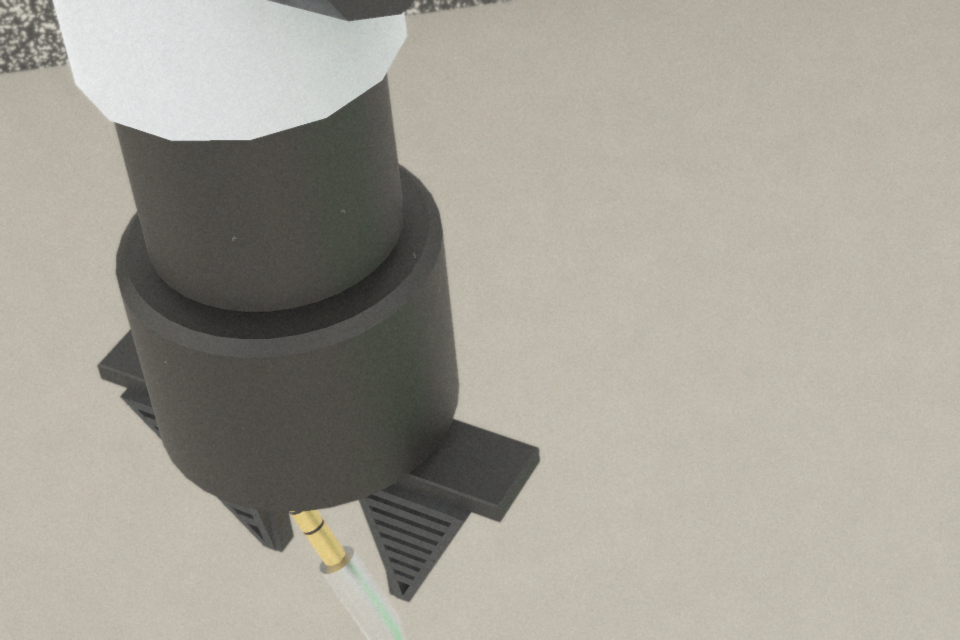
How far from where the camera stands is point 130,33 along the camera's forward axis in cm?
33.4

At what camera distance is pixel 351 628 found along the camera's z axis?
1779 millimetres

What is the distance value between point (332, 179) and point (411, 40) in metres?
2.26

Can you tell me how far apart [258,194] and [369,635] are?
0.18 m

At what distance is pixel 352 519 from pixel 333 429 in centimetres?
150.3

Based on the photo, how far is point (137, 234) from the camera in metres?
0.41

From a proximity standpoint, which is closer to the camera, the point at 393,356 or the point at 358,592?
the point at 393,356

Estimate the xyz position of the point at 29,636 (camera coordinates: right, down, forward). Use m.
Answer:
(-0.444, 0.312, 1.778)

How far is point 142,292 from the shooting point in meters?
0.40

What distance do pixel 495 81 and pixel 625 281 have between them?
46.8cm

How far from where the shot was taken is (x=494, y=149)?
2.39 meters

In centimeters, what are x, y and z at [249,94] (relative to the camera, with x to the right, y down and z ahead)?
(-4.4, -4.3, 34.1)

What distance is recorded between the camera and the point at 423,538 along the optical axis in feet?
1.46

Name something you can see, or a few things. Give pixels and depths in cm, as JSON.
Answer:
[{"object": "plug", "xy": [351, 580], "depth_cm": 48.8}]

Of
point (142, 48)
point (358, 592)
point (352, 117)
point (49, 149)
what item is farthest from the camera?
point (49, 149)

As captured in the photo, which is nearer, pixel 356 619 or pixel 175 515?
pixel 356 619

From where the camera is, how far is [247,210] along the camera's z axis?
1.202 ft

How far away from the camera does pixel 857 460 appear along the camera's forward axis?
1944mm
